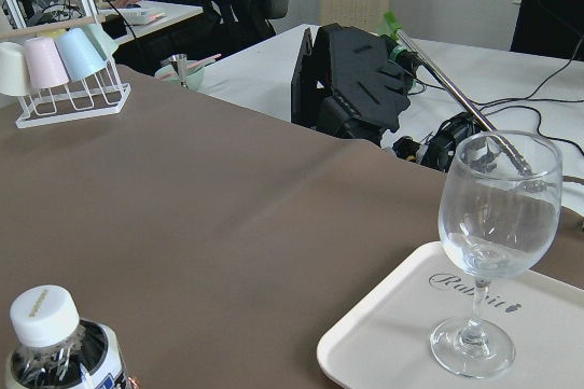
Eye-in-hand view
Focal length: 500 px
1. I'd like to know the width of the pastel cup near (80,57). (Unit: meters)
~0.065 meters.
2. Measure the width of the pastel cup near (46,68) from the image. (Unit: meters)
~0.063 meters.
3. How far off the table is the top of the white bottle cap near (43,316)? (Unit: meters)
~0.220 meters.
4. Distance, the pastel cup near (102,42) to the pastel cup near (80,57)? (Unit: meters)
~0.081 meters.
